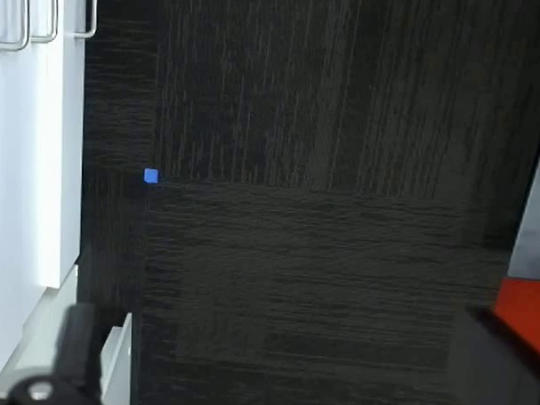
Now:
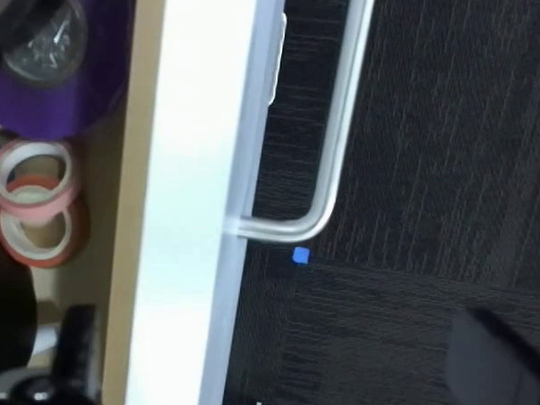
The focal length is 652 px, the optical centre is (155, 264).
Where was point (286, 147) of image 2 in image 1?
[127, 78]
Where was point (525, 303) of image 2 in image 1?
[341, 202]
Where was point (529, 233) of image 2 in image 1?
[338, 141]
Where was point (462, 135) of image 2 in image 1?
[275, 58]
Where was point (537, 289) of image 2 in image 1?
[350, 189]
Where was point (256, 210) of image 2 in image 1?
[107, 138]
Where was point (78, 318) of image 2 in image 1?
on the gripper
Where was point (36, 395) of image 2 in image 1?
on the gripper
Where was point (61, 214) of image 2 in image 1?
out of view
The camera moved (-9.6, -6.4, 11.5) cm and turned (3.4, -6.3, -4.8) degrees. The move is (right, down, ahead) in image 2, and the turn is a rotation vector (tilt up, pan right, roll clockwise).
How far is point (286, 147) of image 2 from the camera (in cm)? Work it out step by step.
In image 1: (127, 78)
Lens distortion: small
Corrected for the turn = (127, 78) rotated by (-3.4, 6.3, 4.8) degrees = (212, 120)
Disparity in x = 212 − 286 = -74 px
Pixels from centre = 212 − 155 = 57 px
Depth = (focal length × move right − pixels from centre × move ahead) / disparity = (652 × (-9.6) − 57 × 11.5) / (-74) = (-6259.2 − 655.5) / (-74) = -6914.7 / (-74) = 93.4 cm
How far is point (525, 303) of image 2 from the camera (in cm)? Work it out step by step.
In image 1: (341, 202)
Lens distortion: small
Corrected for the turn = (341, 202) rotated by (-3.4, 6.3, 4.8) degrees = (424, 259)
Disparity in x = 424 − 525 = -101 px
Pixels from centre = 424 − 155 = 269 px
Depth = (focal length × move right − pixels from centre × move ahead) / disparity = (652 × (-9.6) − 269 × 11.5) / (-101) = (-6259.2 − 3093.5) / (-101) = -9352.7 / (-101) = 92.6 cm
